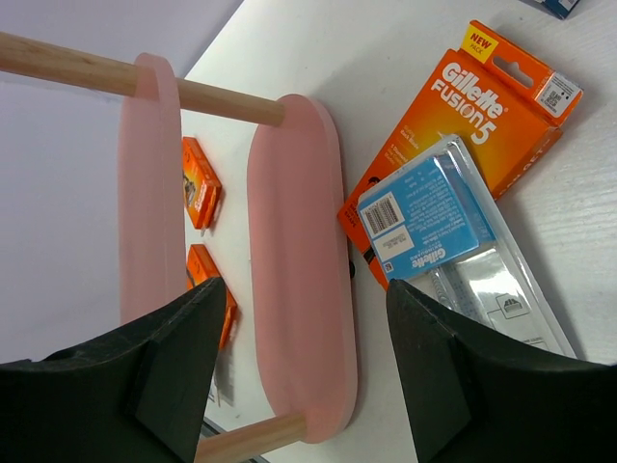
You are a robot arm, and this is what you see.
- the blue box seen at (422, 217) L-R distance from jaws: right: 8.5 cm
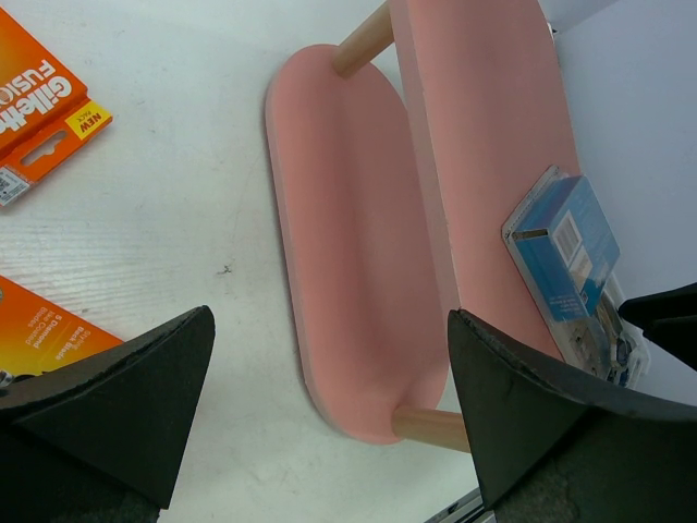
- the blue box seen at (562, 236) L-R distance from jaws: right: 14.4 cm
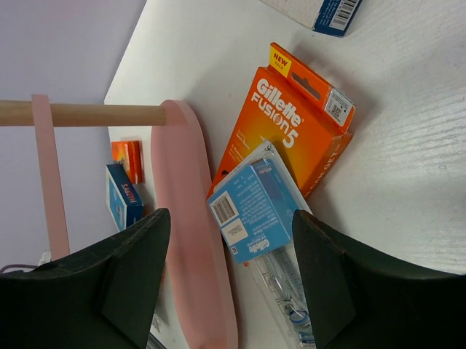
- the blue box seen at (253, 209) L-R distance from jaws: right: 2.1 cm
